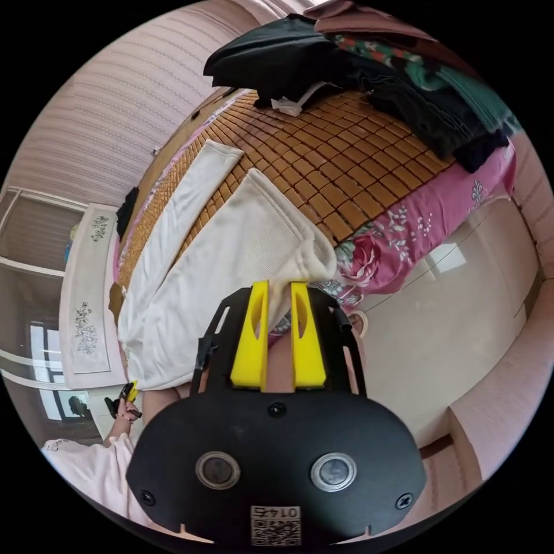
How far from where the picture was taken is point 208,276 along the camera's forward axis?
30.2cm

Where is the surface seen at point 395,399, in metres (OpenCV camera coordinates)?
(0.577, 0.566, 0.536)

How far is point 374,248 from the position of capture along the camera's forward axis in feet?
0.615

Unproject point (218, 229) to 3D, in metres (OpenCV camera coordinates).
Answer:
(-0.117, -0.107, 0.301)

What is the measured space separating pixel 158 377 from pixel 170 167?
1031mm

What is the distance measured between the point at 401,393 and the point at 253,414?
3.009ft

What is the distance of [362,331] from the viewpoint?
0.643 m

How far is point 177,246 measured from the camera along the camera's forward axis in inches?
15.78

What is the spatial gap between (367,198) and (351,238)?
63 mm

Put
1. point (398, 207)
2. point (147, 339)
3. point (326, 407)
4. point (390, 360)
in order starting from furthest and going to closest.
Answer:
point (390, 360), point (147, 339), point (398, 207), point (326, 407)

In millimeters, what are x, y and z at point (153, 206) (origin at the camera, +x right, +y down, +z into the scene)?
(-655, -403, 656)

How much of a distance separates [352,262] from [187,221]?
42.1cm

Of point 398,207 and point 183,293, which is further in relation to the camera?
point 183,293

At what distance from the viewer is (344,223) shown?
20.0 cm

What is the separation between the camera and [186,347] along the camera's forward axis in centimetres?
32.5

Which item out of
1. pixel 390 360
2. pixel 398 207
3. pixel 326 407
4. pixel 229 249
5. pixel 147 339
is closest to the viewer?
pixel 326 407

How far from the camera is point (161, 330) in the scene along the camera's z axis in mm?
381

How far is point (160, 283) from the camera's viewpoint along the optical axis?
433 millimetres

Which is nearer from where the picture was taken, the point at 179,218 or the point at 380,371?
the point at 179,218

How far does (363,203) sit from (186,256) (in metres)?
0.374

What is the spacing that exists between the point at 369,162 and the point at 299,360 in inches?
11.03

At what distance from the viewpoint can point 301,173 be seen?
0.793 feet

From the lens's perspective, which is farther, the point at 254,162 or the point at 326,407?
the point at 254,162
